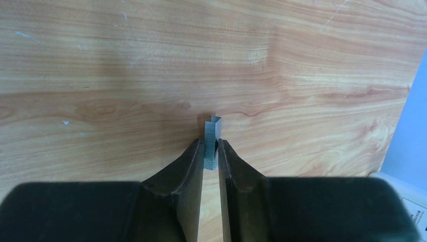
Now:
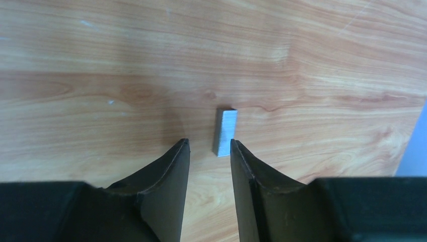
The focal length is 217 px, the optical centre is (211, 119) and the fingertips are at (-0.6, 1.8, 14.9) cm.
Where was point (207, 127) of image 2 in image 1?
[182, 139]
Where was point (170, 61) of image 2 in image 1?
[133, 71]
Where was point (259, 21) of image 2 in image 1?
[233, 21]
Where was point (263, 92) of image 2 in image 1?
[242, 96]
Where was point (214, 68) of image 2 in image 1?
[185, 75]
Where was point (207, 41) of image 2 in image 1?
[175, 47]
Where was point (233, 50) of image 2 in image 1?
[206, 55]
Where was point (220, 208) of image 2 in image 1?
[205, 220]
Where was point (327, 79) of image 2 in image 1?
[310, 78]
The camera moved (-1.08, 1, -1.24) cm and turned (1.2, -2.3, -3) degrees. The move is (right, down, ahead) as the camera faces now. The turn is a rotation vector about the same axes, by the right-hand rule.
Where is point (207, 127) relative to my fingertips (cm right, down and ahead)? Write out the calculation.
Match in image 1: (182, 139)
Lens distortion: small
Corrected for the turn = (182, 139) rotated by (-1.2, 2.3, 3) degrees = (190, 142)
Shift in x = 190 − 207 = -17 px
Pixels from centre = 190 − 211 = -21 px
Depth = (focal length × move right − pixels from centre × move ahead) ÷ shift = (217 × (-1.08) − (-21) × (-1.24)) ÷ (-17) = (-234.36 − 26.04) ÷ (-17) = -260.4 ÷ (-17) = 15.3 cm
Right of the camera = (x − centre x) × depth ÷ focal length = (207 − 211) × 15.3 ÷ 217 = -0.3 cm
Down from the camera = (y − centre y) × depth ÷ focal length = (127 − 119) × 15.3 ÷ 217 = 0.6 cm
From the fingertips = (right, down, depth) − fingertips = (-0.3, 0.6, 15.3) − (-0.6, 1.8, 14.9) = (0.3, -1.2, 0.4) cm
Between the fingers? maybe
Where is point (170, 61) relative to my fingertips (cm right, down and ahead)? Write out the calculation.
Match in image 1: (133, 71)
Lens distortion: small
Corrected for the turn = (133, 71) rotated by (-1.2, 2.3, 3) degrees = (145, 73)
Shift in x = 145 − 170 = -25 px
Pixels from centre = 145 − 211 = -66 px
Depth = (focal length × move right − pixels from centre × move ahead) ÷ shift = (217 × (-1.08) − (-66) × (-1.24)) ÷ (-25) = (-234.36 − 81.84) ÷ (-25) = -316.2 ÷ (-25) = 12.6 cm
Right of the camera = (x − centre x) × depth ÷ focal length = (170 − 211) × 12.6 ÷ 217 = -2.4 cm
Down from the camera = (y − centre y) × depth ÷ focal length = (61 − 119) × 12.6 ÷ 217 = -3.4 cm
From the fingertips = (right, down, depth) − fingertips = (-2.4, -3.4, 12.6) − (-0.6, 1.8, 14.9) = (-1.8, -5.2, -2.3) cm
Between the fingers? no
